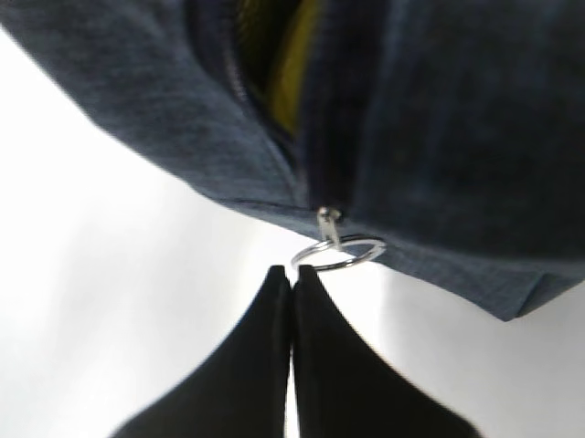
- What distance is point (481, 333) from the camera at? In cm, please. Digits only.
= 17.2
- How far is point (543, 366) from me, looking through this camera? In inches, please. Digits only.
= 6.4
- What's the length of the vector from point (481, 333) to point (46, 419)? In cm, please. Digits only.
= 21.4
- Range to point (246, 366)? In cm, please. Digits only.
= 7.4
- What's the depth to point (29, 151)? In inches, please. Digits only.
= 10.4
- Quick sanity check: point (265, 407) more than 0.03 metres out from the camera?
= yes
